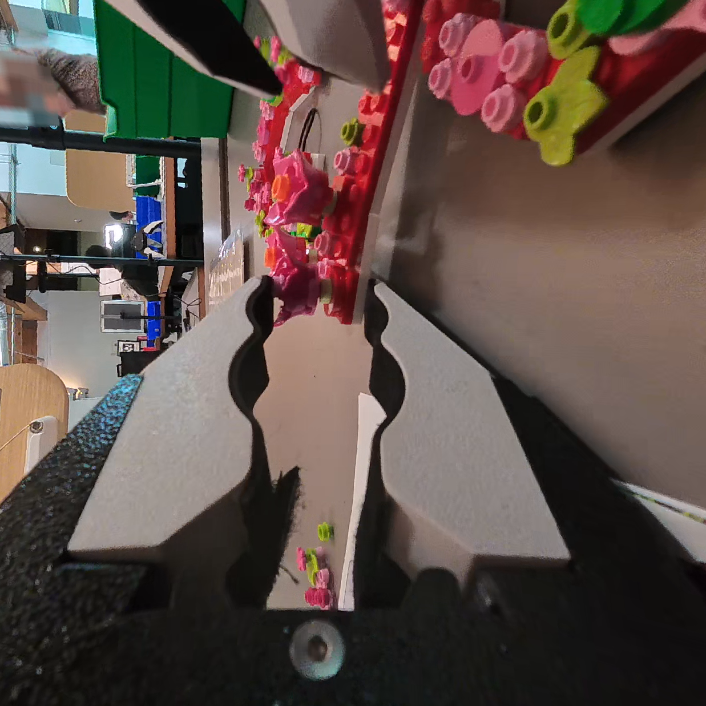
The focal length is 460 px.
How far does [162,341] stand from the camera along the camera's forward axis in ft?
12.52

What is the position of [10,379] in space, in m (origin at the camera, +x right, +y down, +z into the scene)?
(-0.344, 0.025, 0.432)

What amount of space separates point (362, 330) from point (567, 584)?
11.5cm

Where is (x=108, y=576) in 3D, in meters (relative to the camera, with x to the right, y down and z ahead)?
(-0.032, 0.029, 0.059)

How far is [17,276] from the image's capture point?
4.999 ft

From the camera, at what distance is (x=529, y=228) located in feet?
0.32

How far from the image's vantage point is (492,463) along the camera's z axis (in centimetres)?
7.9

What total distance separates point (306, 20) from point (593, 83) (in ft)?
0.16

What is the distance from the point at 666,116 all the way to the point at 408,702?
0.09 metres

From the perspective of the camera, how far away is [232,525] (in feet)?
0.23

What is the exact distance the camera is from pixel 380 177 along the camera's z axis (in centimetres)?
12.5

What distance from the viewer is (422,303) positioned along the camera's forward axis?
0.439ft

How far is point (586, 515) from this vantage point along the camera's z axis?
0.239 ft

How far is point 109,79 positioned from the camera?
0.32 m

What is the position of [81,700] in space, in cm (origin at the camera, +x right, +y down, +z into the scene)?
(-2.7, 3.4, 4.5)
